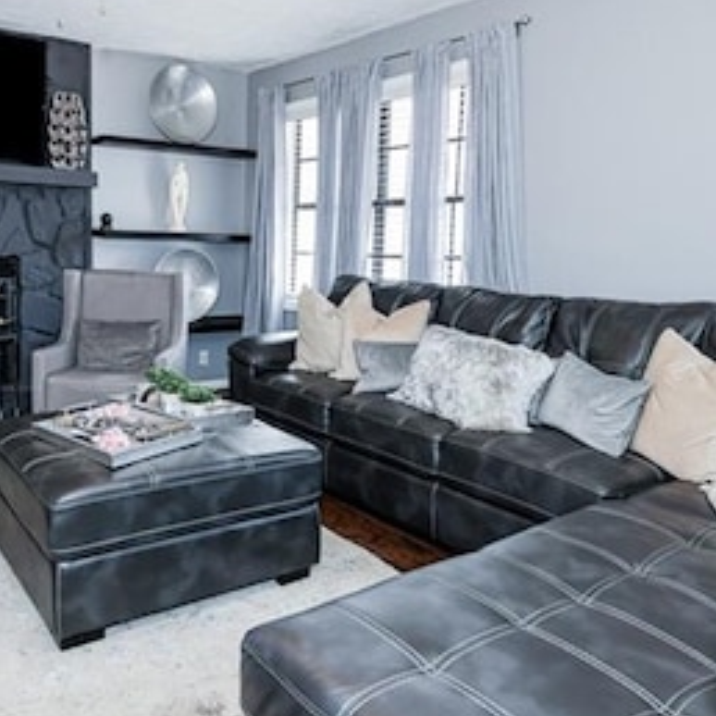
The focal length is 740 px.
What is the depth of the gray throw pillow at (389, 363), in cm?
346.1
